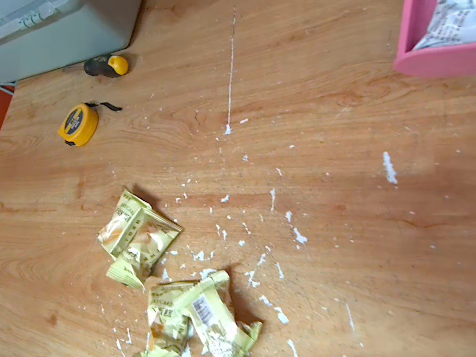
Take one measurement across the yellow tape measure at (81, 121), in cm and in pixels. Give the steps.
True size ≈ 6.0 cm
Edges: (67, 143), (91, 108)
Size in pixels = √((91 - 67)² + (143 - 108)²) = 42 px
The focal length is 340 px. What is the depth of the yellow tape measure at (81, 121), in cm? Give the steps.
Depth = focal length × true size / size in pixels = 340 × 6.0 / 42 = 48.6 cm
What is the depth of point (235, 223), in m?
0.33
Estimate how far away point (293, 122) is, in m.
0.33
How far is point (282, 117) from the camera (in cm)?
33.8
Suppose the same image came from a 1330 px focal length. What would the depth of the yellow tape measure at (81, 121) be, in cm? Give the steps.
Depth = focal length × true size / size in pixels = 1330 × 6.0 / 42 = 190.0 cm
